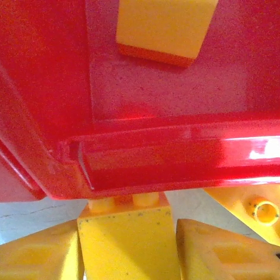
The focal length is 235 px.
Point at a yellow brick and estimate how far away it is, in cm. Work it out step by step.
Position in the image: (127, 250)
Endpoints: (81, 249), (175, 237)
Span in the image = √((175 - 81)² + (249 - 237)²) = 95 px
Physical span ≈ 3.1 cm
Distance = focal length · physical span / span in the image = 235 · 3.1 / 95 = 7.7 cm
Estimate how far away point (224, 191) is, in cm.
9.0
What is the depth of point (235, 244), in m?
0.070
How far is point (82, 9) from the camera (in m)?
0.099
